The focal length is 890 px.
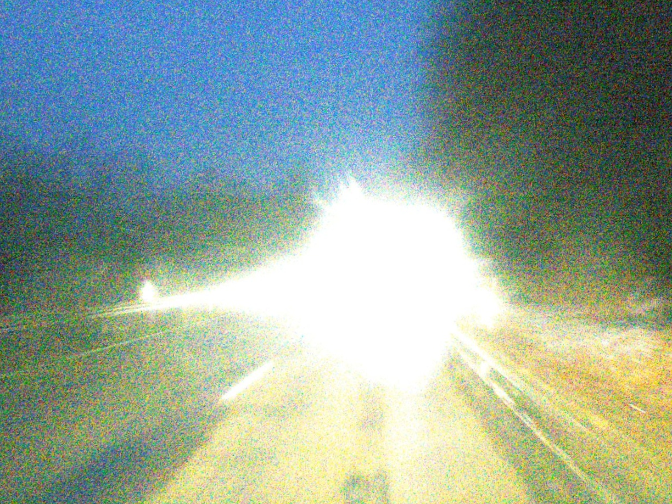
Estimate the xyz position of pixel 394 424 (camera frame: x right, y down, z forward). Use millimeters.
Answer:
(606, 1709, 9155)

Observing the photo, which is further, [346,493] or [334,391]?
[334,391]

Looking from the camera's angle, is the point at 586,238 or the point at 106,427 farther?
the point at 586,238

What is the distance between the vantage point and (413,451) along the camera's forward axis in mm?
7732

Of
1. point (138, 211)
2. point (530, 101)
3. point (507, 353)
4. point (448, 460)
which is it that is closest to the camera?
point (448, 460)

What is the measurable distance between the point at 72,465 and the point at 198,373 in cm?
640

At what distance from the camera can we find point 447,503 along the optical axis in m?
6.13

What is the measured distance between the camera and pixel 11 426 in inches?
355

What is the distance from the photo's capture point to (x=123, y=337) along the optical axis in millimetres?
20114

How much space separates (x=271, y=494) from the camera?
6.40 metres

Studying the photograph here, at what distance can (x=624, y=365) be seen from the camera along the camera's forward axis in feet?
38.5

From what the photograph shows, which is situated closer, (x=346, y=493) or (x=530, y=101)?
(x=346, y=493)

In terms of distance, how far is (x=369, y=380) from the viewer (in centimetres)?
1309

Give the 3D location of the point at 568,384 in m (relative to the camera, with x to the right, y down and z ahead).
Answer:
(3.00, 1.62, 11.24)

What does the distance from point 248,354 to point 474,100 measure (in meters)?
17.6

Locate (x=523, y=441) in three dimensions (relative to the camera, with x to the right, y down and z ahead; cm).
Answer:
(183, 177, 853)

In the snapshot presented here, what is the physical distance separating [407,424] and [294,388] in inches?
128

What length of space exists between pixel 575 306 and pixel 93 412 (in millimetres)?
19196

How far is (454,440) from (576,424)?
60.5 inches

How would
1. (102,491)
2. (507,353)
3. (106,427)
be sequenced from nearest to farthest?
(102,491)
(106,427)
(507,353)

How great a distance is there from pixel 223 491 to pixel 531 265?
3627cm

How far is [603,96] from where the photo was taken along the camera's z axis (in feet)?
81.0

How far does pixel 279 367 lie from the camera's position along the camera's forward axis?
47.5ft
